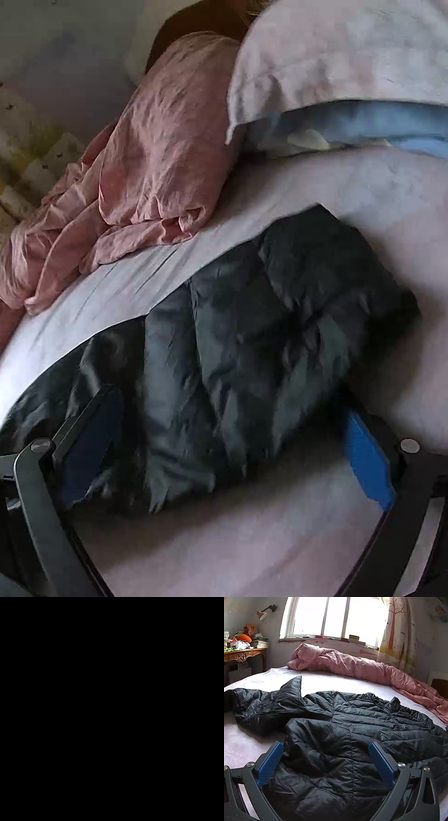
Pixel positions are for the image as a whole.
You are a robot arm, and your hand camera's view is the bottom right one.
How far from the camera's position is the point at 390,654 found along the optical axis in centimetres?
95.7

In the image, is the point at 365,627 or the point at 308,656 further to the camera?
the point at 365,627

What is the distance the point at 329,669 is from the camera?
848 millimetres

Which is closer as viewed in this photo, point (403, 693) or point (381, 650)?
point (403, 693)

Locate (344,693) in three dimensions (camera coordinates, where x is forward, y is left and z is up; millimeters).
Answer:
(379, -31, 56)

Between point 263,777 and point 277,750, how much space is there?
0.04 meters

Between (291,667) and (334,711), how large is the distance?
710 millimetres

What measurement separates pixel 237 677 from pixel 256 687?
39.41 inches

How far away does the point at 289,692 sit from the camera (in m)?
0.21

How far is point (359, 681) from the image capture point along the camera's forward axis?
79.8 cm

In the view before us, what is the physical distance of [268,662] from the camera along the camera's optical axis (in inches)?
42.86

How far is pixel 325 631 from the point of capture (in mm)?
1106

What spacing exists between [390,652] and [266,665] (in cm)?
153.1

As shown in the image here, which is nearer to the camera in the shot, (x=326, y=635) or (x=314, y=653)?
(x=314, y=653)

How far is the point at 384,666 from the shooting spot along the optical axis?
36.35 inches

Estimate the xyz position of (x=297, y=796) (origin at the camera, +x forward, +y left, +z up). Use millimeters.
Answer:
(80, 39, -94)

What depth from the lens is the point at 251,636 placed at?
0.75 metres
